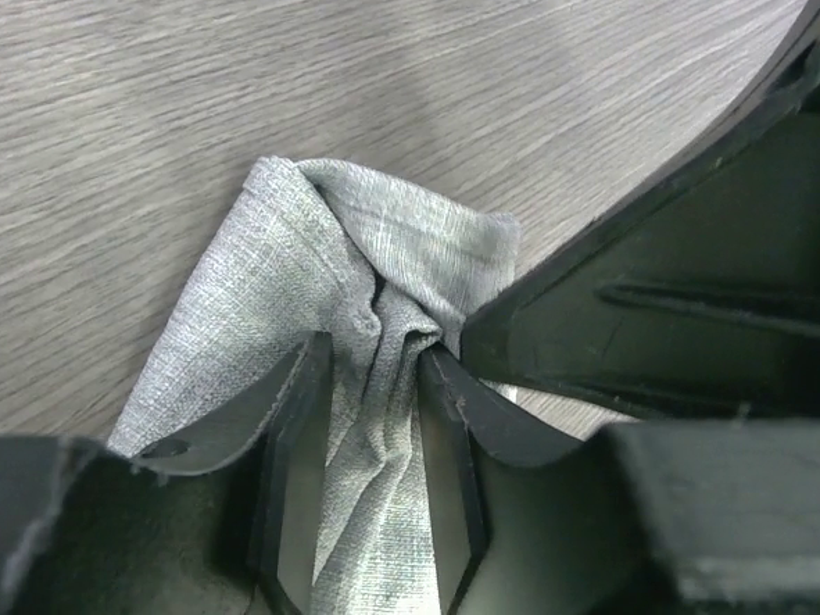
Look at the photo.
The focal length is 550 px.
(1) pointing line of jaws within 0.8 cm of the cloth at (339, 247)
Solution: No.
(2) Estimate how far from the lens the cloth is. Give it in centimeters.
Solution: 15.1
